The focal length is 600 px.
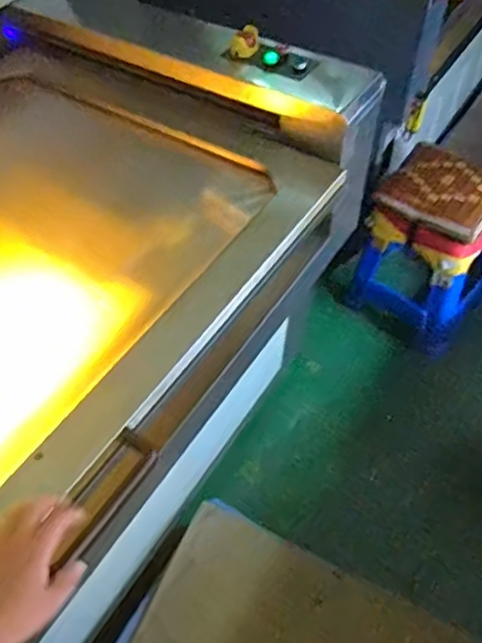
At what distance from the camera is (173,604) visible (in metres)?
1.42

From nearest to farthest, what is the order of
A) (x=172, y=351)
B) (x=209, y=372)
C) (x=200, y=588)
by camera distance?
(x=172, y=351) → (x=209, y=372) → (x=200, y=588)

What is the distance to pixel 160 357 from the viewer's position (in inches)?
33.05

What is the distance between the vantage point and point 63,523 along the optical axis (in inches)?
25.54

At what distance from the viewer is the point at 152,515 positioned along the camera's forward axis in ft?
4.92

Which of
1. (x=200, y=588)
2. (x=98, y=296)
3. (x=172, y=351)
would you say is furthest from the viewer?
(x=200, y=588)

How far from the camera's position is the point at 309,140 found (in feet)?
3.64

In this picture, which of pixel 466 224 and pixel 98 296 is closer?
pixel 98 296

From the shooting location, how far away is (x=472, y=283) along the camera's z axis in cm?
189.5

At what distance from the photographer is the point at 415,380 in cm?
193.2

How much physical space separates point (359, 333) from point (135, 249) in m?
0.99

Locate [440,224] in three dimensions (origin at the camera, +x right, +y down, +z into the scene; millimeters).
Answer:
(537, -263, 1628)

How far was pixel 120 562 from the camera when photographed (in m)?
1.45

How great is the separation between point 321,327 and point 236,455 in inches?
19.64

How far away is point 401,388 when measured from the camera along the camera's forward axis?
194.1 cm

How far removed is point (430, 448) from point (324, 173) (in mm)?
1106

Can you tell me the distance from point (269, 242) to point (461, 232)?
0.82 meters

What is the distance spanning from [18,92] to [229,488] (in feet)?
3.99

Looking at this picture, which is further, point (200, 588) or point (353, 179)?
point (200, 588)

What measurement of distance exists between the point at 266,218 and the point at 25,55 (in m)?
0.75

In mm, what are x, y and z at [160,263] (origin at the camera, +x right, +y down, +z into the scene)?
(-166, -120, 1231)

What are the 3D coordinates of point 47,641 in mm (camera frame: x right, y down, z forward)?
(-418, 684, 1347)

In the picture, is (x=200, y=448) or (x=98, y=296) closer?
(x=98, y=296)
